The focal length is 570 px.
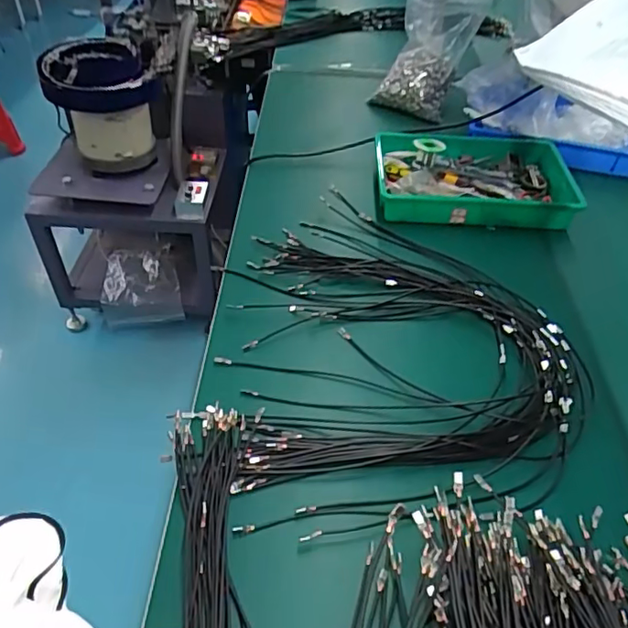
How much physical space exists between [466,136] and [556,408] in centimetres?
61.6

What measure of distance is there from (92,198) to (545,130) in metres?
1.10

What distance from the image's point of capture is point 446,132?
3.763ft

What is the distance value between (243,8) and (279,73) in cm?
28.5

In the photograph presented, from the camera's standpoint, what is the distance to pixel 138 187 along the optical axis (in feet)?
4.86

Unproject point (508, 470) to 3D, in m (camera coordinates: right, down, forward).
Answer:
(0.231, 0.186, 0.676)

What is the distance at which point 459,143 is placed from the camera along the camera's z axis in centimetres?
111.6

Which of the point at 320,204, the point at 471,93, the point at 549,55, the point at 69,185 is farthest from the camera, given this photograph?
the point at 69,185

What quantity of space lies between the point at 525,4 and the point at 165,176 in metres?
1.00

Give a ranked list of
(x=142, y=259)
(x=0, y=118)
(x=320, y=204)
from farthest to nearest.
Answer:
1. (x=0, y=118)
2. (x=142, y=259)
3. (x=320, y=204)

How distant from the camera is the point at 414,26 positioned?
1249 mm

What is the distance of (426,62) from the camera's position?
1205mm

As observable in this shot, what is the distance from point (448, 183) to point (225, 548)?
0.74 meters

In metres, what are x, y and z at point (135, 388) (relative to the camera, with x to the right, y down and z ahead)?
(-0.588, 0.246, 1.878)

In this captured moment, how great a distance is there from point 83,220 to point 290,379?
101.5 cm

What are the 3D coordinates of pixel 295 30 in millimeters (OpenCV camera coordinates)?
(-49, -737, 1480)

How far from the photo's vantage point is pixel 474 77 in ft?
3.83

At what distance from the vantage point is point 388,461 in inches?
26.73

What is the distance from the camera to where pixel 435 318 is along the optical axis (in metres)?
0.86

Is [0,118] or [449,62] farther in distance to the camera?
[0,118]

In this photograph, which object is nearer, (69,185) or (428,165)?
(428,165)

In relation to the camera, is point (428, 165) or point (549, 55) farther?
point (428, 165)

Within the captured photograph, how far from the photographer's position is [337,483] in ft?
2.19
